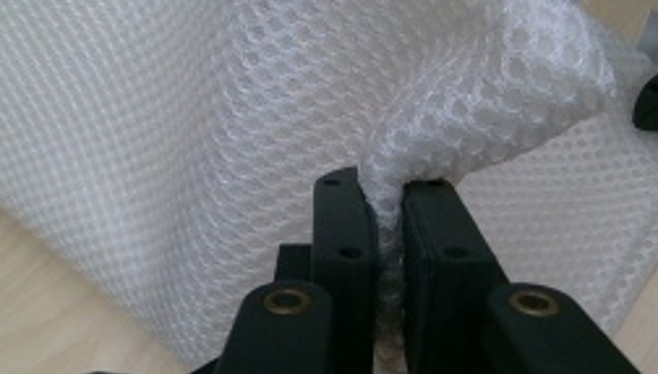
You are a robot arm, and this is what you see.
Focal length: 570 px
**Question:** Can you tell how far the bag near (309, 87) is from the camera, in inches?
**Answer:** It's 5 inches away.

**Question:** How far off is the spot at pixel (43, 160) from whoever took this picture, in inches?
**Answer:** Somewhere near 7 inches.

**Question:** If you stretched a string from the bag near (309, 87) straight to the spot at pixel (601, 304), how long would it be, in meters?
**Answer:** About 0.11 meters, straight-line.

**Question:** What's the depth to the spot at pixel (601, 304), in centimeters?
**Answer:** Around 16 centimeters.

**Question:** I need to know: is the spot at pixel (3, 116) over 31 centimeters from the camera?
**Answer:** No.

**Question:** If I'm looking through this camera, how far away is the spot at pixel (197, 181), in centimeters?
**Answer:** Estimated at 14 centimeters.

